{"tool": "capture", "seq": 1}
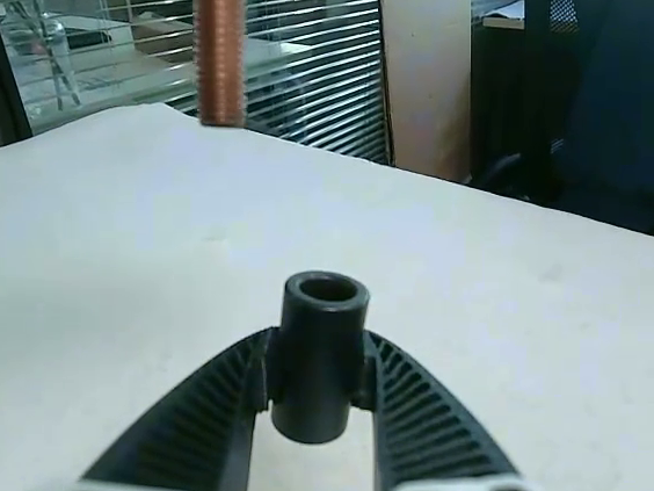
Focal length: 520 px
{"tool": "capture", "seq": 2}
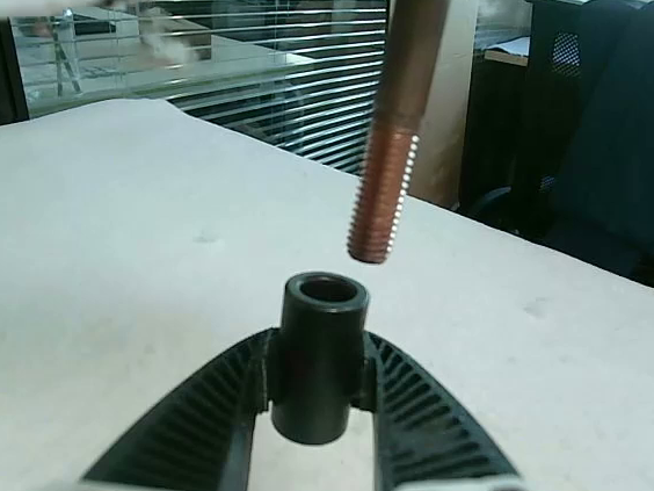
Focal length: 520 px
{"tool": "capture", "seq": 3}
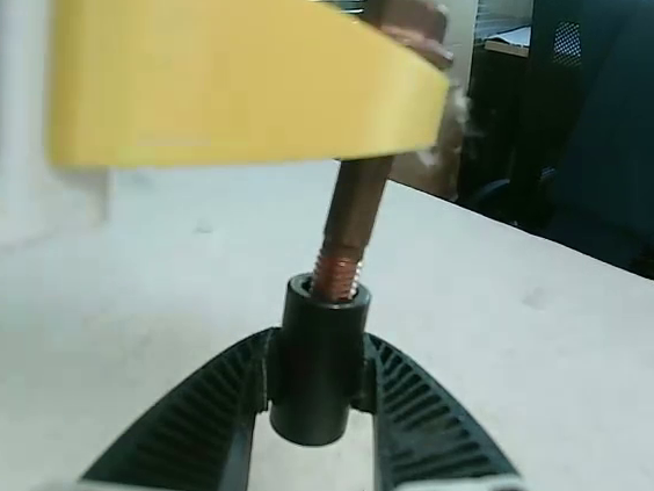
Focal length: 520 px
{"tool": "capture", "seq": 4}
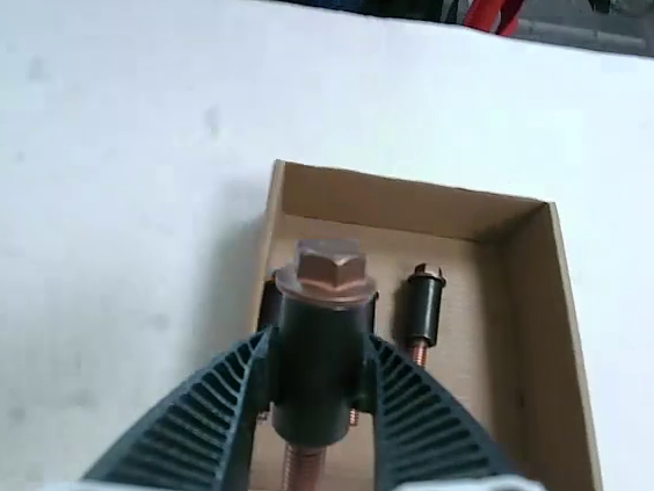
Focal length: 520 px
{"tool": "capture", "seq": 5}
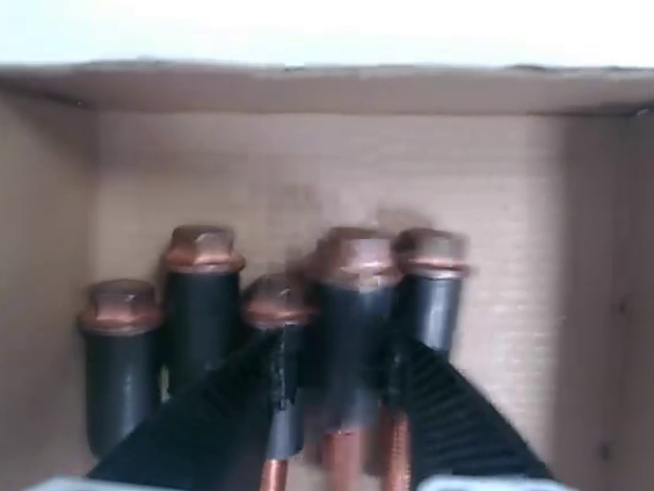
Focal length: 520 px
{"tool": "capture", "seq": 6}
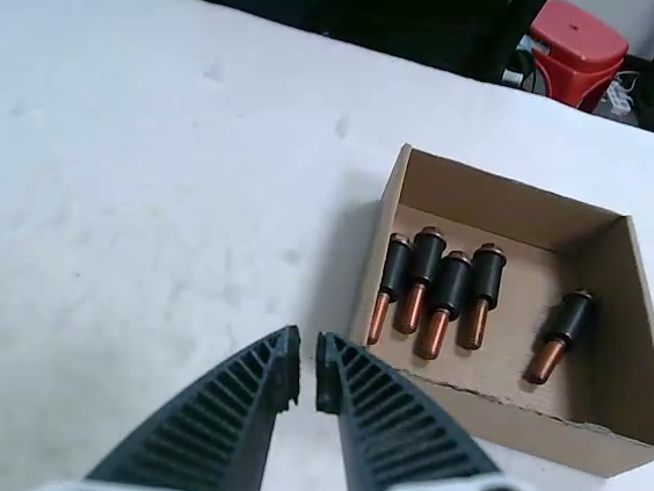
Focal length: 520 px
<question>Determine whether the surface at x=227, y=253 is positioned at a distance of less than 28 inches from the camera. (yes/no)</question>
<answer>yes</answer>
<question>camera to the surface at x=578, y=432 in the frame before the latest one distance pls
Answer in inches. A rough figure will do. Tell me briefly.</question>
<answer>Around 5 inches.</answer>
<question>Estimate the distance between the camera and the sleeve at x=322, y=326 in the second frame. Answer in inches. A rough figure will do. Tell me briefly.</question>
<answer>Looks like 5 inches.</answer>
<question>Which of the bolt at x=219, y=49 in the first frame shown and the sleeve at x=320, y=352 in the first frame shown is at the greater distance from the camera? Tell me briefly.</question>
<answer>The sleeve, by depth.</answer>
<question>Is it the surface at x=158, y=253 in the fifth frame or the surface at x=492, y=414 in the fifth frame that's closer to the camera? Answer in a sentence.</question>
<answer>The surface at x=492, y=414 in the fifth frame is closest.</answer>
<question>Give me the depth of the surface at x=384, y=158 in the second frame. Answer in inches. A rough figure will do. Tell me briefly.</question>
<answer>Roughly 4 inches.</answer>
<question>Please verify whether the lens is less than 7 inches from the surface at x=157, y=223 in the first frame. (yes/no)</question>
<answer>no</answer>
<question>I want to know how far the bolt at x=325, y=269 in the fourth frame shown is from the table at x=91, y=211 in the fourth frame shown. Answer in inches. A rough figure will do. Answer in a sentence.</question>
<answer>I'd say 8 inches.</answer>
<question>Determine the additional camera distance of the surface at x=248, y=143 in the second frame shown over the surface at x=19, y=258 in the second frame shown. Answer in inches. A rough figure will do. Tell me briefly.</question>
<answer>Around 10 inches deeper.</answer>
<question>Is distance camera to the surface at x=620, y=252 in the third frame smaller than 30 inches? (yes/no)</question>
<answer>yes</answer>
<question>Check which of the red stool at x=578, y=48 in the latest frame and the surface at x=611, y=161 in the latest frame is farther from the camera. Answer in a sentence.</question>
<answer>The red stool at x=578, y=48 in the latest frame is further away.</answer>
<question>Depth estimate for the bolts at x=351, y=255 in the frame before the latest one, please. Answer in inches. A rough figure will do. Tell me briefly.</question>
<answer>Depth: 4 inches.</answer>
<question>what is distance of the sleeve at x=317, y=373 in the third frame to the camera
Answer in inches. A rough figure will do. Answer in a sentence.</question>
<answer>It's about 5 inches away.</answer>
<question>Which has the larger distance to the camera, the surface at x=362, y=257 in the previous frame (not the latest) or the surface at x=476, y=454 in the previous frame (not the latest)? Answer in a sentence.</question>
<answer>The surface at x=362, y=257 in the previous frame (not the latest) is the farther one.</answer>
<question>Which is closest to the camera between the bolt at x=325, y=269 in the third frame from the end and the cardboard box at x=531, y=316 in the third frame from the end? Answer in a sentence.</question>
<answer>The bolt is nearer the lens.</answer>
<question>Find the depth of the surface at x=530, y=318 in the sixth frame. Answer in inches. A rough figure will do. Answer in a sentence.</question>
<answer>It's 12 inches away.</answer>
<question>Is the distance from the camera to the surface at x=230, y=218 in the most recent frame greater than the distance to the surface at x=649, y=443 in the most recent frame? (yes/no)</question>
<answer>yes</answer>
